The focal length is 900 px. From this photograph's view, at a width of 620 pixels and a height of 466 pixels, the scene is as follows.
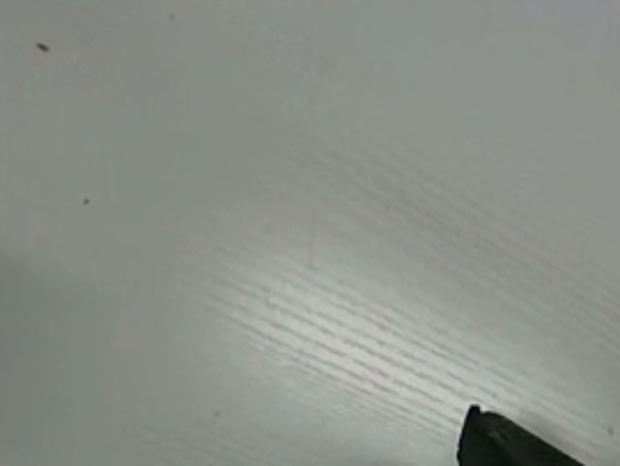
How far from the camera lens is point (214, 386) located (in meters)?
0.325

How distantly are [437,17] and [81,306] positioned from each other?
171mm

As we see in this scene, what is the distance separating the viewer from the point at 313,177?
33.7cm

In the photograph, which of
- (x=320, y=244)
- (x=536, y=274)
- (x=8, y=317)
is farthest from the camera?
(x=536, y=274)

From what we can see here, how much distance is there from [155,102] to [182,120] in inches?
0.45

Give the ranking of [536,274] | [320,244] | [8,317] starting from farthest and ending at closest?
[536,274]
[320,244]
[8,317]

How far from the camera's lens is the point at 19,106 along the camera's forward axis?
1.009 feet

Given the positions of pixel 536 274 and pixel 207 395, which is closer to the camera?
pixel 207 395

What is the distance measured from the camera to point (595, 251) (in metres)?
0.371

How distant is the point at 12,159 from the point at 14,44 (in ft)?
0.128

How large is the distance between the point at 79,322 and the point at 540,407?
18.6 cm

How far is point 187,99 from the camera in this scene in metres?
0.324

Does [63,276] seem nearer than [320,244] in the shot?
Yes

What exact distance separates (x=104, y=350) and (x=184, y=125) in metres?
0.085

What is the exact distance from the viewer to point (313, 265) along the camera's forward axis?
13.25 inches

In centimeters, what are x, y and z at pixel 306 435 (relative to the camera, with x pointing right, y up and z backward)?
(-0.2, -7.6, -33.4)

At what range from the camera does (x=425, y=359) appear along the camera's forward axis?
1.144ft

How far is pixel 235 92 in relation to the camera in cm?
32.9

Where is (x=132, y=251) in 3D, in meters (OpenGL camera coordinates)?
(-0.063, -0.007, -0.317)

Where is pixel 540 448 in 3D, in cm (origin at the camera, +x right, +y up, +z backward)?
(3.1, -2.9, -12.1)

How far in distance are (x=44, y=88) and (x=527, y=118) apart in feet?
0.602

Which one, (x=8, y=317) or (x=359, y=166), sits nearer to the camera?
(x=8, y=317)

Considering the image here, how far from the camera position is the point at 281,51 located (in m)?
0.334
